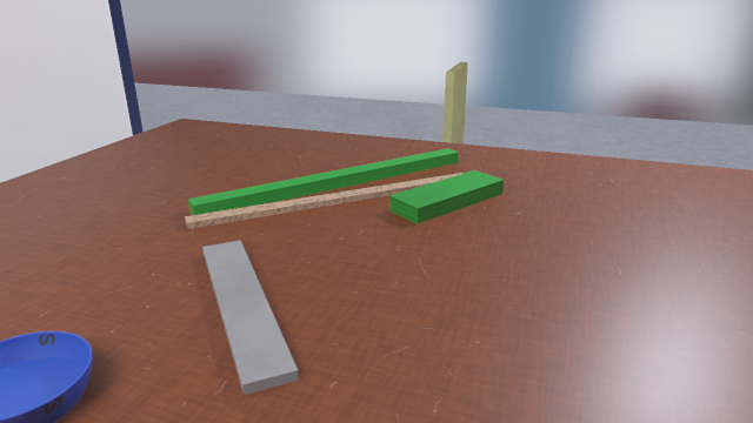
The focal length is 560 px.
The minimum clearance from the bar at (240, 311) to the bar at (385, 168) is 0.066 meters.
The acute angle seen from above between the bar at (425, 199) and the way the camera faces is 52 degrees.
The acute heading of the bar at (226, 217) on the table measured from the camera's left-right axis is 24 degrees.
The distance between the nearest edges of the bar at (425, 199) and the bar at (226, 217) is 0.006 meters.
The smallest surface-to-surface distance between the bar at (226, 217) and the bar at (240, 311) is 0.048 meters.
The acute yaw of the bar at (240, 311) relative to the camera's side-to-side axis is 67 degrees.
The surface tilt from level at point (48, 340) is 75 degrees.
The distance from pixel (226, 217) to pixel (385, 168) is 0.161 meters.
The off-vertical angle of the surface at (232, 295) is 90 degrees.
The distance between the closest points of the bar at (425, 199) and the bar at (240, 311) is 0.125 meters.
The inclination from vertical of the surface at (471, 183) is 88 degrees.
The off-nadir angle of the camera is 67 degrees.
